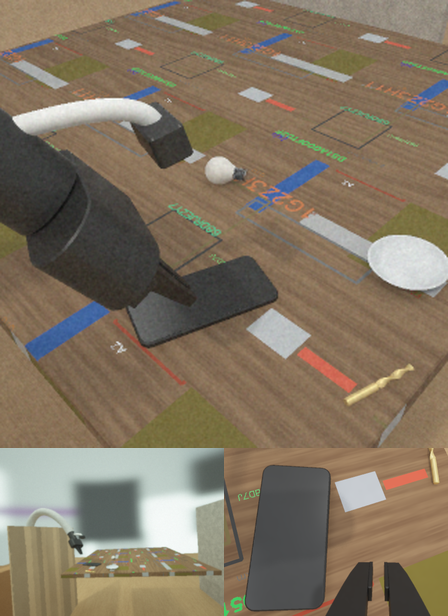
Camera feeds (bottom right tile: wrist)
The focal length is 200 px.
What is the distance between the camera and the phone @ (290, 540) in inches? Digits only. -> 8.6
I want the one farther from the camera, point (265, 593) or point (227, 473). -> point (227, 473)
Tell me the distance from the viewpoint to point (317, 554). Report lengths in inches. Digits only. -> 8.5
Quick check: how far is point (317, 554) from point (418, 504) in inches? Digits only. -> 5.1
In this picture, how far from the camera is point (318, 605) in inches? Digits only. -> 8.1
